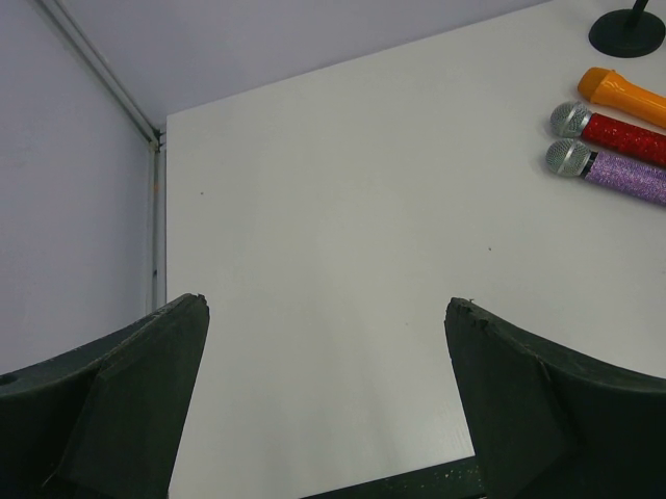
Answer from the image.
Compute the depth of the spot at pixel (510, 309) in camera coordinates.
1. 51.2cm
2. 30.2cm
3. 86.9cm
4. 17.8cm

1. 51.2cm

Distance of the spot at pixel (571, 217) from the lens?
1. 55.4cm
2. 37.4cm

1. 55.4cm

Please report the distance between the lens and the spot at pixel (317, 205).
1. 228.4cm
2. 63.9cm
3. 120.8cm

2. 63.9cm

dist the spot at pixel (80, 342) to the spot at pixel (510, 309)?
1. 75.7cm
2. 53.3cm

2. 53.3cm

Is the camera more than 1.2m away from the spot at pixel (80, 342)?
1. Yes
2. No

2. No

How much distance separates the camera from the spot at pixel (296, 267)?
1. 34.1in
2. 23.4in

2. 23.4in

